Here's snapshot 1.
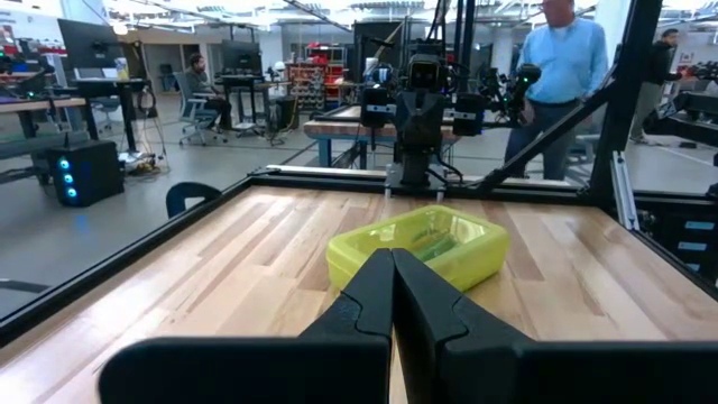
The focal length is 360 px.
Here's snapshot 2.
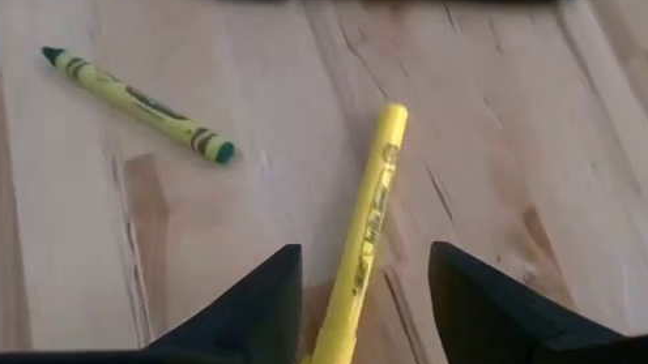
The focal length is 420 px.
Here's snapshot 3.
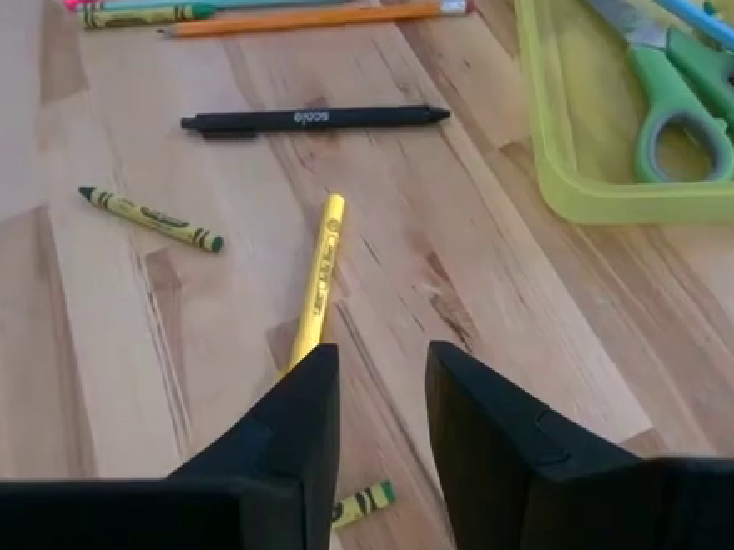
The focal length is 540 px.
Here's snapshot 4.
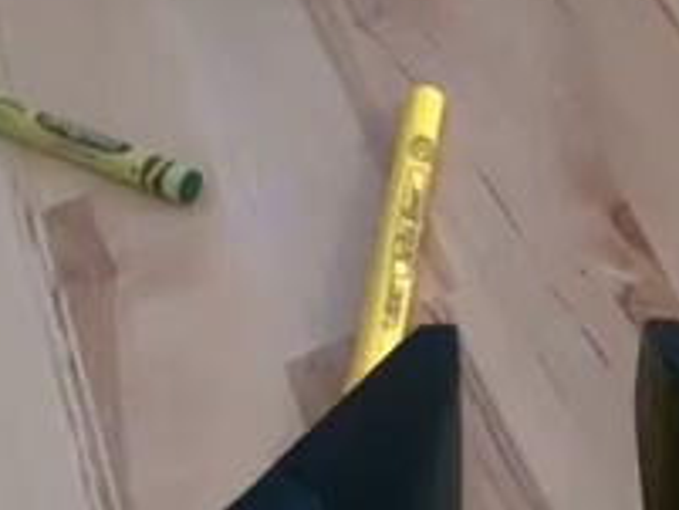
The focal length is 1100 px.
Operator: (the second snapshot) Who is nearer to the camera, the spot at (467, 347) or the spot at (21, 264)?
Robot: The spot at (467, 347).
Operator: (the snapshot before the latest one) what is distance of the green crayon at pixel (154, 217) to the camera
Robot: The depth is 0.27 m.
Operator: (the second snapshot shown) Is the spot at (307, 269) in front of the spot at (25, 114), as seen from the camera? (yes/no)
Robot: Yes
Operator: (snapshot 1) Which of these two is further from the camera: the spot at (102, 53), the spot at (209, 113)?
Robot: The spot at (209, 113) lies farther out.
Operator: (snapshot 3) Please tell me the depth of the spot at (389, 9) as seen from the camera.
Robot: 0.31 m, roughly.
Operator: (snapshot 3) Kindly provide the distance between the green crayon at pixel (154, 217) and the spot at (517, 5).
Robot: Straight line: 0.23 m.
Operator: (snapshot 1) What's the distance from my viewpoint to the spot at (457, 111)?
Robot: It's about 0.56 m away.
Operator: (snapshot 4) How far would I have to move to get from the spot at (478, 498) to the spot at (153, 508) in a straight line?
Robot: Around 0.07 m.
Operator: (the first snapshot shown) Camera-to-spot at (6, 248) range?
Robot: Roughly 2.11 m.
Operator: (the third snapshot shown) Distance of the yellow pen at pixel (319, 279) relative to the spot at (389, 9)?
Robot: My estimate is 0.17 m.
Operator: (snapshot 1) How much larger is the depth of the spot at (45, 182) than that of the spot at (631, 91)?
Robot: It's 2.51 m farther away.
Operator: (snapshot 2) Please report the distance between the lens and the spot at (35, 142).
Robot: Around 0.16 m.
